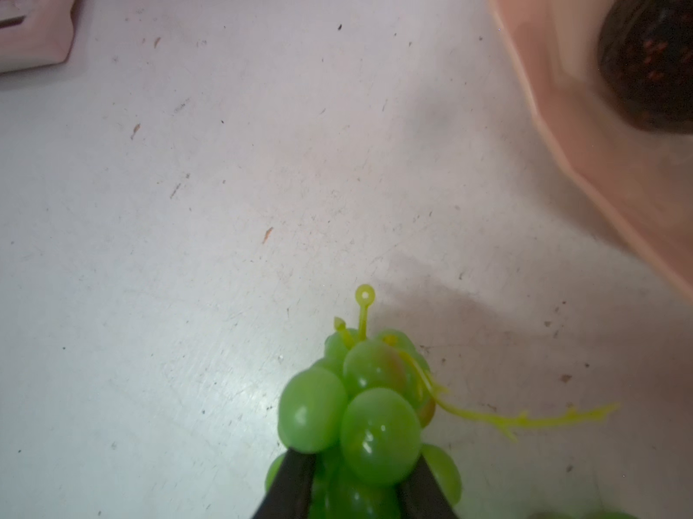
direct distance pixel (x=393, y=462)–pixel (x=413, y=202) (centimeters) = 10.7
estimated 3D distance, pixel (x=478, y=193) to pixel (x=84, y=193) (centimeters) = 24.0
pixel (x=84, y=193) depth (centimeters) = 19.1
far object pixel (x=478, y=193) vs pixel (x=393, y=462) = pixel (x=478, y=193)
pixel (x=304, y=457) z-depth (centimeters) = 7.2
